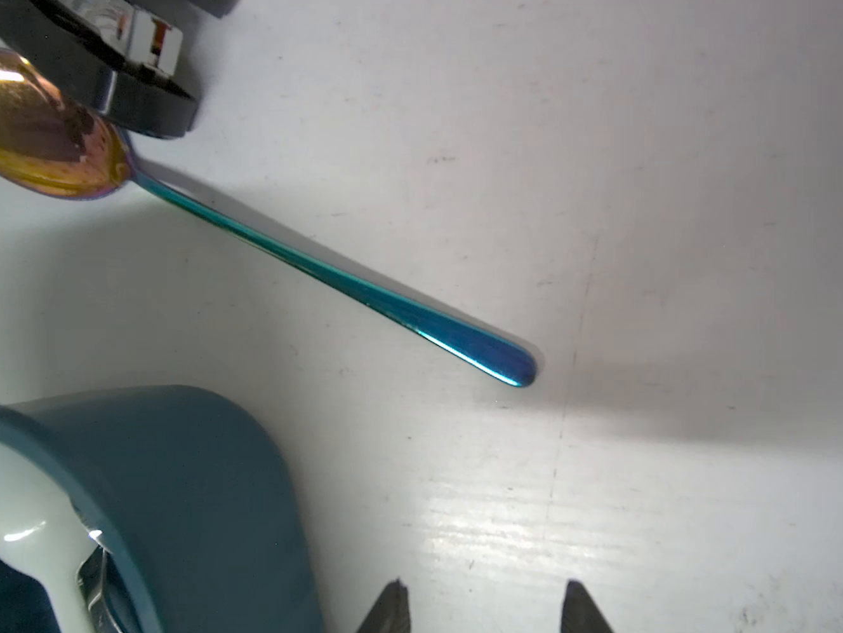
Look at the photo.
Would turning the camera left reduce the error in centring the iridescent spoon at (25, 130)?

yes

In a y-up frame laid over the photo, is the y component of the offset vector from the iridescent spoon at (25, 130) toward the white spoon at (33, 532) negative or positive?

negative

